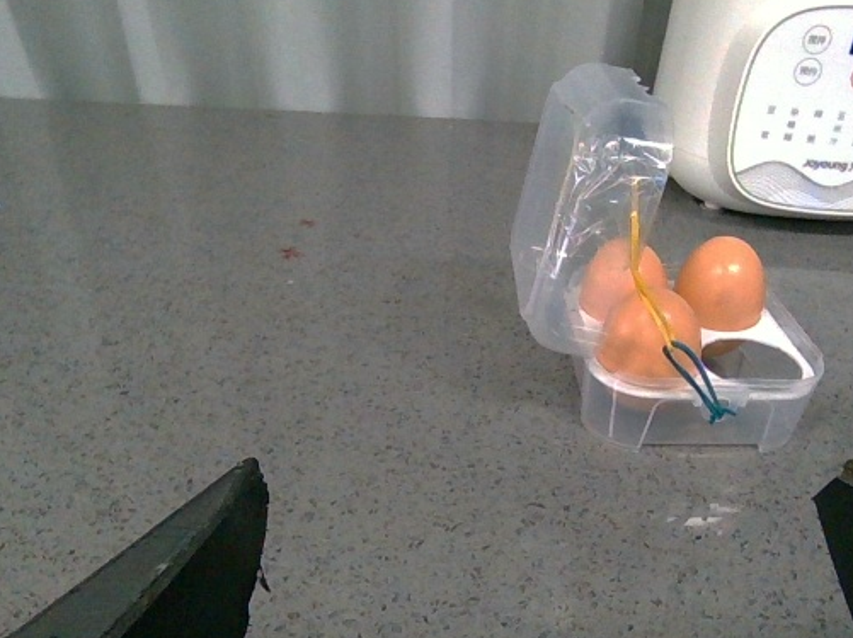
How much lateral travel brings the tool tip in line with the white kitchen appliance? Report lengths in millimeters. 205 mm to the right
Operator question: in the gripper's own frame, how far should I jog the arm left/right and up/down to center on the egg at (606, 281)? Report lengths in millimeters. 40 mm to the right and 43 mm down
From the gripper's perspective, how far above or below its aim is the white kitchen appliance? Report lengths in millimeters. 8 mm up
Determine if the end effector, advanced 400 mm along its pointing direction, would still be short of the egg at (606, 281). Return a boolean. false
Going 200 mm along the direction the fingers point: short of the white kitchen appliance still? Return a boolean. true
